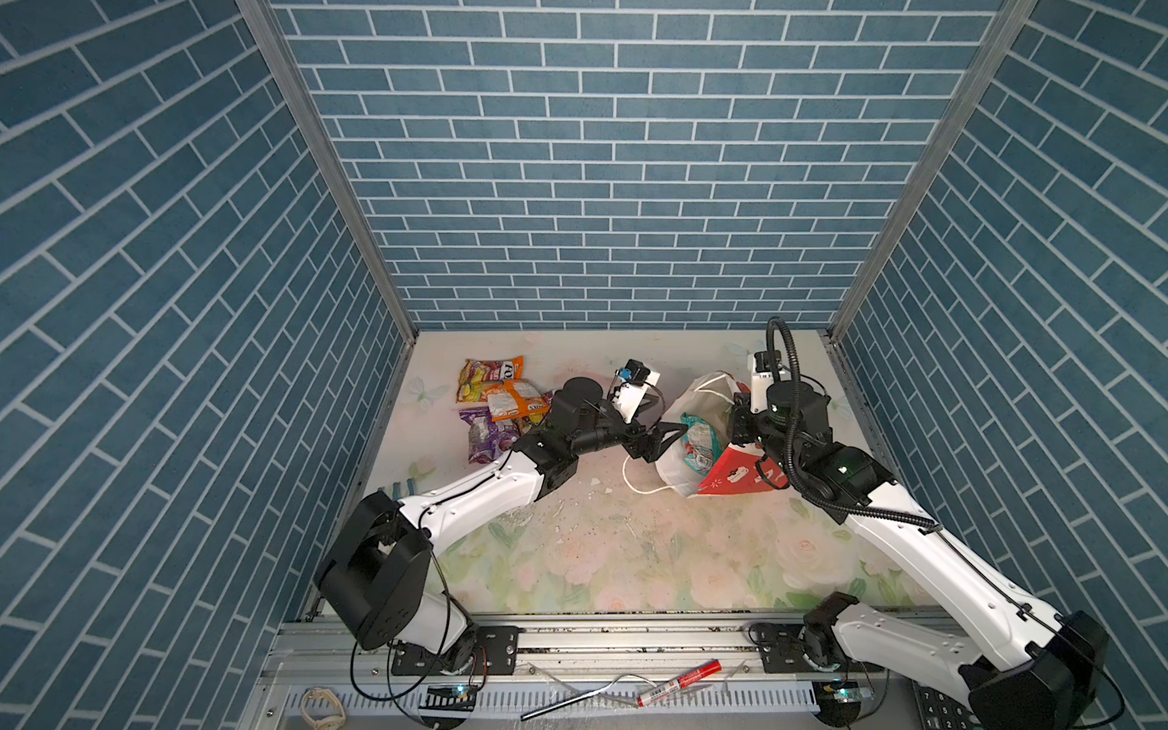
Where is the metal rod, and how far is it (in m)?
(583, 697), 0.700 m
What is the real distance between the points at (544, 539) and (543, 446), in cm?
33.2
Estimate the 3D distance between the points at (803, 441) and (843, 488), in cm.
6.7
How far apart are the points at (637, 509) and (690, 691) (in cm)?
31.3
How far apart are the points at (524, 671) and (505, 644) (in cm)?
5.2
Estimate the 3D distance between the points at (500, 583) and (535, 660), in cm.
14.4
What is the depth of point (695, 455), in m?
0.862
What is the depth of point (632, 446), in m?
0.703
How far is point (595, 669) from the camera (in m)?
0.742
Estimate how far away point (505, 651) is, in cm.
74.6
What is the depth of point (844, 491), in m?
0.509
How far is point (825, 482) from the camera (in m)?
0.531
